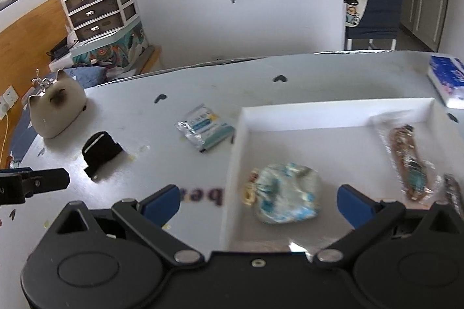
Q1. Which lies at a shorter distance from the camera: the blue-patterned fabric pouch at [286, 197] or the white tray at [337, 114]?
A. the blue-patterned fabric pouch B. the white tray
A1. A

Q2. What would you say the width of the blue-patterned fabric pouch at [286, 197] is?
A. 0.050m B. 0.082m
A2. B

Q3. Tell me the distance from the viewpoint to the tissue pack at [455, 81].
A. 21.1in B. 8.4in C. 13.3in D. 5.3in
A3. C

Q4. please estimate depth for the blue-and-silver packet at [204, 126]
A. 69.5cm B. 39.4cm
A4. B

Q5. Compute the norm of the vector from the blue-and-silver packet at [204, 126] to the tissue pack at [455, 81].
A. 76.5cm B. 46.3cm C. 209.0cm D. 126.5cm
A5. B

